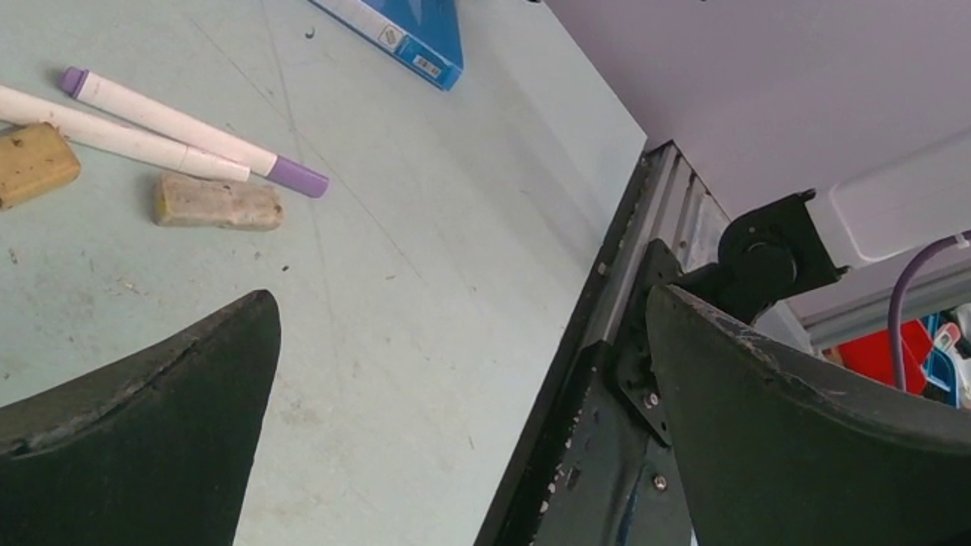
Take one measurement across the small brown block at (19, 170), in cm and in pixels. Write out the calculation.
True size ≈ 2.4 cm
Endpoints: (5, 135), (30, 198)
Apparent size = √((30 - 5)² + (198 - 135)²) = 68 px
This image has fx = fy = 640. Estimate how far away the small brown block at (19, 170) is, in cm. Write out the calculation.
Depth = focal length · true size / apparent size = 640 · 2.4 / 68 = 22.6 cm
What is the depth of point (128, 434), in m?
0.08
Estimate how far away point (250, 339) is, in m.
0.13
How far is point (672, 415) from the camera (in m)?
0.13
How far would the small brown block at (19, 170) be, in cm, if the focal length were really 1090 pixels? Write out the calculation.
Depth = focal length · true size / apparent size = 1090 · 2.4 / 68 = 38.5 cm
